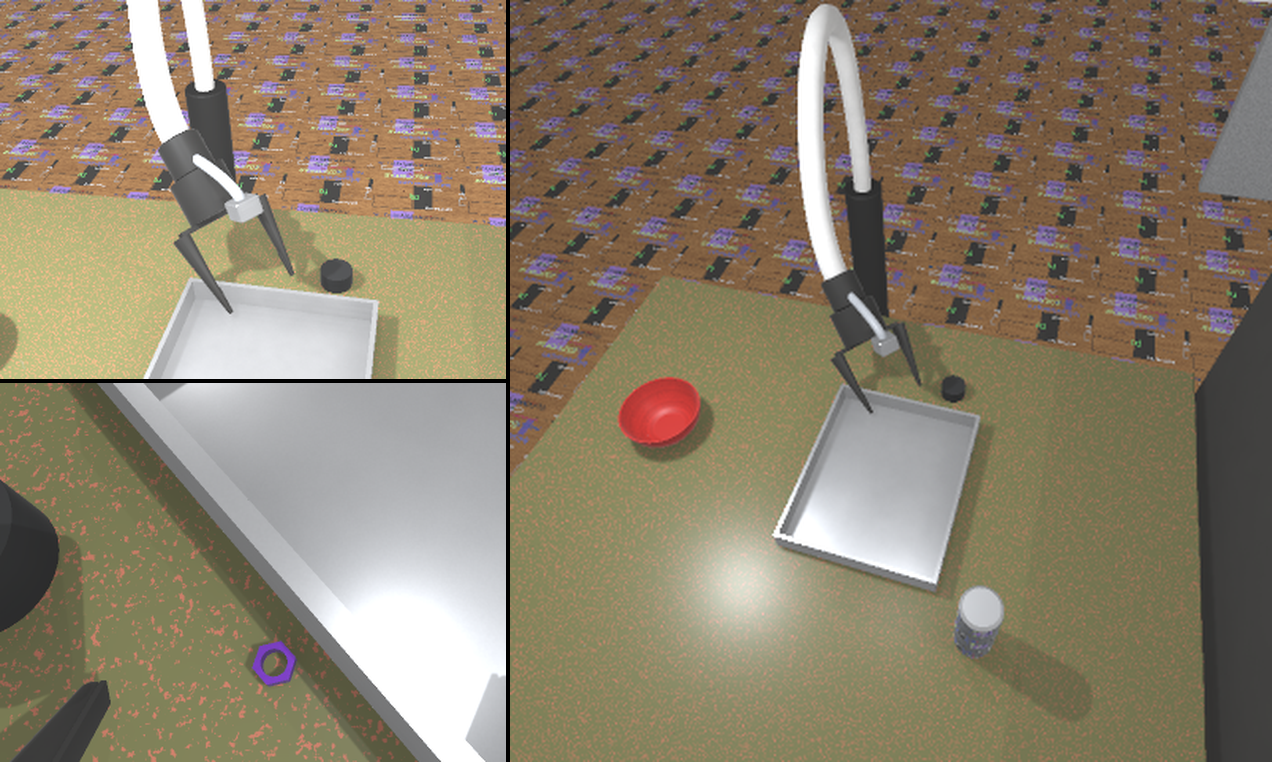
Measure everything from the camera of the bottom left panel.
Would the hand remain short of the tray at (472, 481) following a 3 cm forward move along its axis? Answer: Yes.
how much further forward from fingertips to the nut at (263, 656) Answer: 1.3 cm.
Horizontally speaking, is the tray at (472, 481) right of the tool tip? Answer: Yes.
